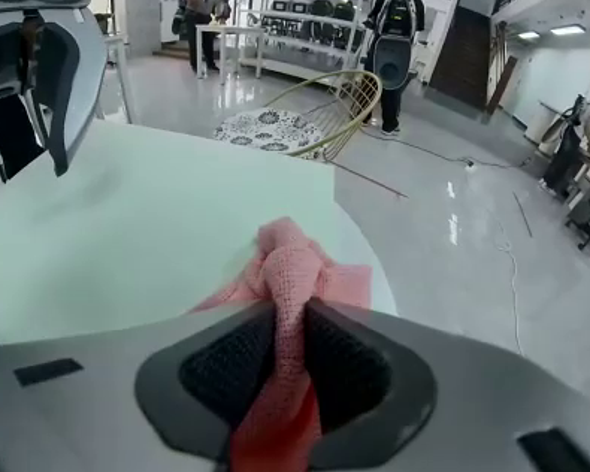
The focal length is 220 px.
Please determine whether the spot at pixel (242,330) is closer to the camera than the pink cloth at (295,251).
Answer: Yes.
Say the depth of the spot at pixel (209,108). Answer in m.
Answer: I'd say 1.907 m.
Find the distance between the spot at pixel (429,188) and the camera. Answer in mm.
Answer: 1580 mm or so.
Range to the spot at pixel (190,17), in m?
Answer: Roughly 1.963 m.
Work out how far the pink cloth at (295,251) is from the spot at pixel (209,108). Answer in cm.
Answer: 234.4 cm or so.
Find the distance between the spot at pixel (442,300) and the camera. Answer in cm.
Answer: Maybe 99.4 cm.
